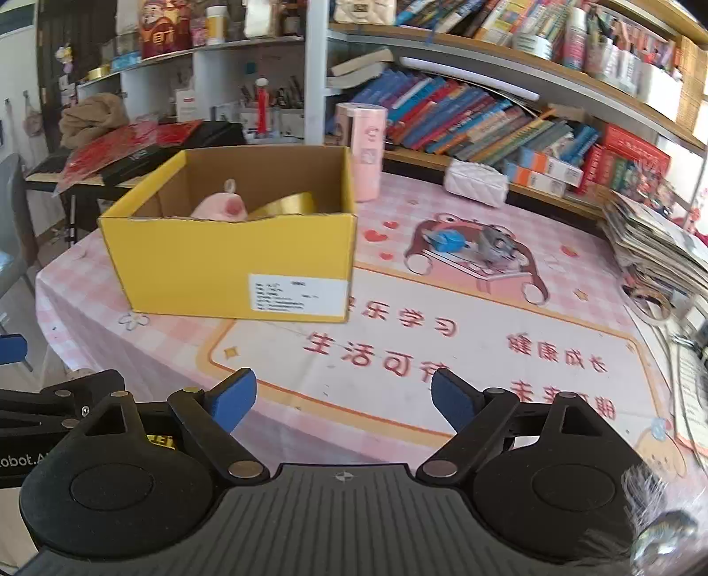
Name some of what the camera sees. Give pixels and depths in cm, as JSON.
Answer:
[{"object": "table", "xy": [509, 354], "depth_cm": 29.6}]

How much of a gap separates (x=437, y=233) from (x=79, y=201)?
1410 mm

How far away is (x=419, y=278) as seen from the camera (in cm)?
38.1

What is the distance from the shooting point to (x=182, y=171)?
1.292 ft

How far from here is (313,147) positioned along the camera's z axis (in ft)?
1.307

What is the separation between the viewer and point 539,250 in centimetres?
46.7

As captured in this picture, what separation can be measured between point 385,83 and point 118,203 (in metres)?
0.620

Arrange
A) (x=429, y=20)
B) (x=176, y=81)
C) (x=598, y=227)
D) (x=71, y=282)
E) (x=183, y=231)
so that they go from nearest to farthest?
(x=183, y=231) → (x=71, y=282) → (x=429, y=20) → (x=598, y=227) → (x=176, y=81)

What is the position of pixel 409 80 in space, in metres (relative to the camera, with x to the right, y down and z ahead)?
(0.147, -0.472, 0.607)

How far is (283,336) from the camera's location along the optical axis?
300mm

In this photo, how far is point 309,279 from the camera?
283 millimetres

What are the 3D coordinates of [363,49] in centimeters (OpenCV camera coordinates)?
(5.6, -67.3, 72.5)

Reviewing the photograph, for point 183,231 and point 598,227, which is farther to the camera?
point 598,227

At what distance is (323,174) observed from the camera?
1.377 feet

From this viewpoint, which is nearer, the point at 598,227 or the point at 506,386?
the point at 506,386

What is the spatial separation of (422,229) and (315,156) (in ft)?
0.622

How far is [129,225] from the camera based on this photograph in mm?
238

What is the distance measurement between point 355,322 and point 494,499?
0.276 meters
